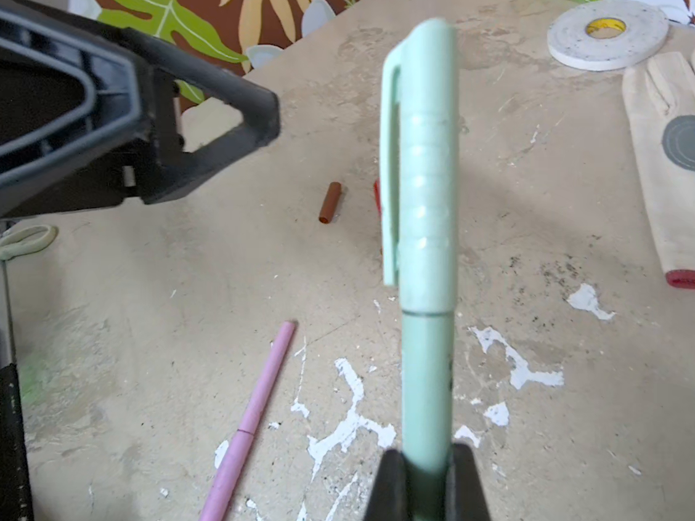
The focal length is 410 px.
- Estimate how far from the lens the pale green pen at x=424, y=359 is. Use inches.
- 3.4 inches
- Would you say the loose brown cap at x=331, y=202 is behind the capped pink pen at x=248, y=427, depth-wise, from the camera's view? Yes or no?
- yes
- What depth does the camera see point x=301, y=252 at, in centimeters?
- 39.2 centimeters
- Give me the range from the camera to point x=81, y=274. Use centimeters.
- 48.4 centimeters
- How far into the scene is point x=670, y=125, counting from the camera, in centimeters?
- 30.6 centimeters
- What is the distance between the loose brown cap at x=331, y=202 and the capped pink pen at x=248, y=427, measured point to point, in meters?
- 0.194 meters
